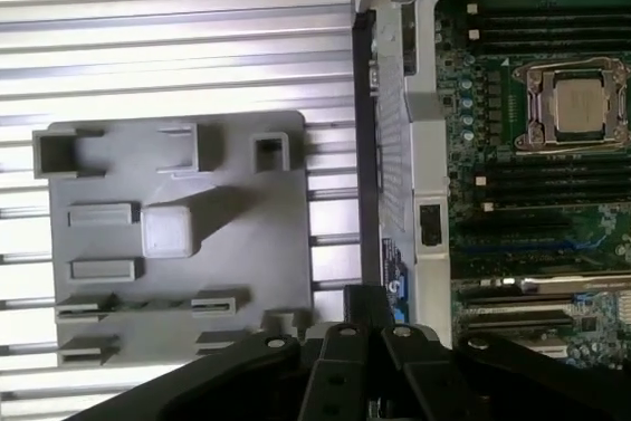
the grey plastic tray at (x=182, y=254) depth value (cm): 23
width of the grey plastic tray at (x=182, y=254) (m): 0.22
